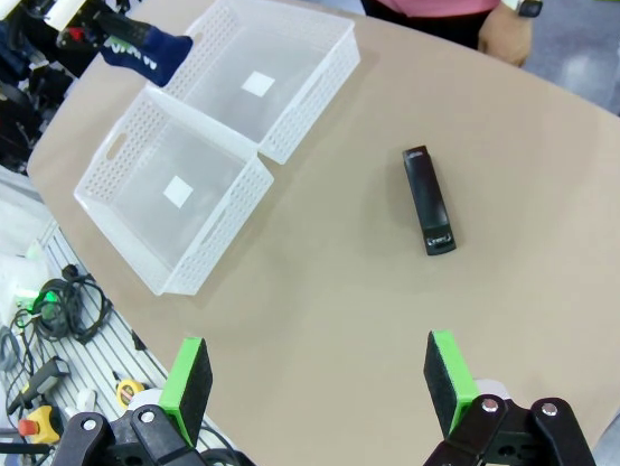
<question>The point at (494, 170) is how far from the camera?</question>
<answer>Approx. 43.3 cm.</answer>
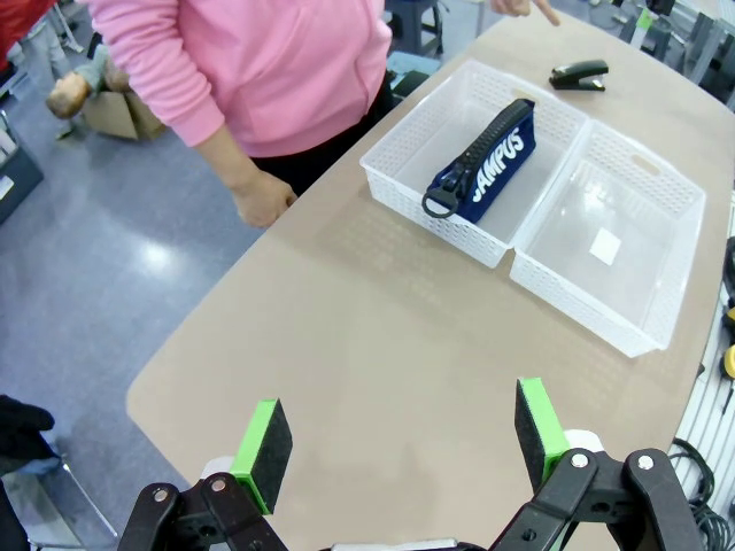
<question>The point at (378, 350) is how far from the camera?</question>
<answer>Approx. 47.5 cm.</answer>
